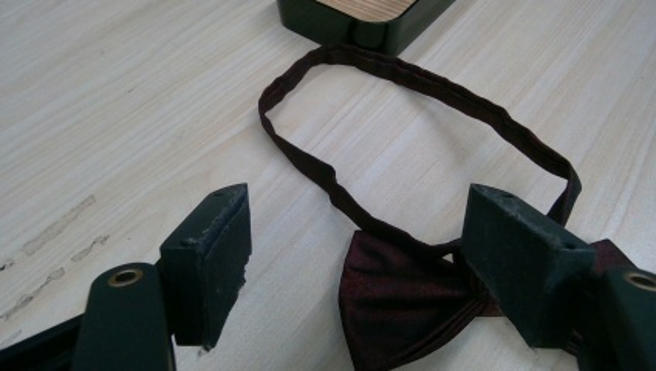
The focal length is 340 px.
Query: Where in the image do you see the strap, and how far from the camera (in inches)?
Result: <447, 93>, 7.4 inches
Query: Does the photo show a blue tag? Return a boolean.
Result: false
